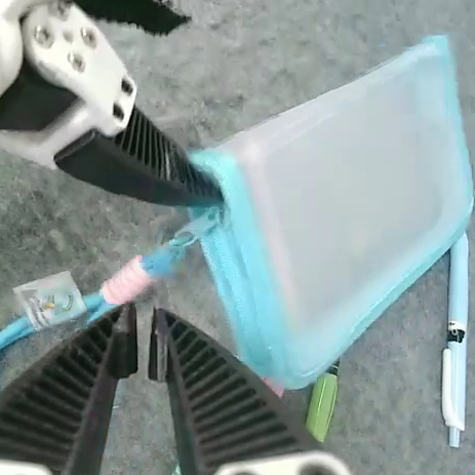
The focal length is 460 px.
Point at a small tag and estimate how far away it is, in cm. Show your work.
Position in the image: (51, 302)
Edges: (25, 309), (79, 291)
Size in the image = √((79 - 25)² + (309 - 291)²) = 57 px
Real size ≈ 3.0 cm
Depth = focal length × real size / size in the image = 460 × 3.0 / 57 = 24.2 cm
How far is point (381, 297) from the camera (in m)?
0.249
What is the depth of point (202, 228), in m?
0.207
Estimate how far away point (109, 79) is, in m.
0.135
